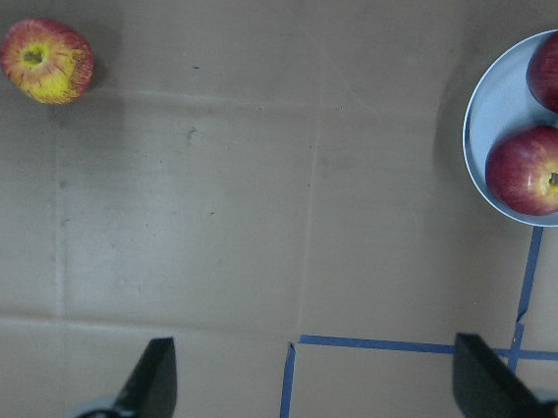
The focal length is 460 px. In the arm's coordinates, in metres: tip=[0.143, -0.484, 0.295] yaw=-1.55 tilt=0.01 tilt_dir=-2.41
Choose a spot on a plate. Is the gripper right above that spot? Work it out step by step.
Plate: at (502, 104)
Going straight down, the gripper lands at: (291, 209)
Offset right in the picture ≈ 0.201 m
Offset up in the picture ≈ 0.097 m
Picture right, in the arm's axes = (cos(yaw), sin(yaw)) = (cos(-1.55), sin(-1.55)) = (0.021, -1.000)
Picture up, in the arm's axes = (-sin(yaw), cos(yaw)) = (1.000, 0.021)
Move = offset right × picture right + offset up × picture up = 0.201 × (0.021, -1.000) + 0.097 × (1.000, 0.021) = (0.101, -0.199) m
Goal = tip + move = (0.143, -0.484) + (0.101, -0.199) = (0.244, -0.683) m
Distance to move = √(0.101² + (-0.199)²) = 0.223 m
Lined up (within 0.02 m)? 0.223 ≥ 0.02, so no
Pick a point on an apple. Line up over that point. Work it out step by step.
Apple: at (47, 59)
Going straight down, the gripper lands at: (291, 209)
Offset right in the picture ≈ -0.194 m
Offset up in the picture ≈ 0.141 m
Picture right, in the arm's axes = (cos(yaw), sin(yaw)) = (cos(-1.55), sin(-1.55)) = (0.021, -1.000)
Picture up, in the arm's axes = (-sin(yaw), cos(yaw)) = (1.000, 0.021)
Move = offset right × picture right + offset up × picture up = -0.194 × (0.021, -1.000) + 0.141 × (1.000, 0.021) = (0.137, 0.197) m
Goal = tip + move = (0.143, -0.484) + (0.137, 0.197) = (0.280, -0.287) m
Distance to move = √(0.137² + 0.197²) = 0.240 m
Lined up to begin with (within 0.02 m)? 0.240 ≥ 0.02, so no
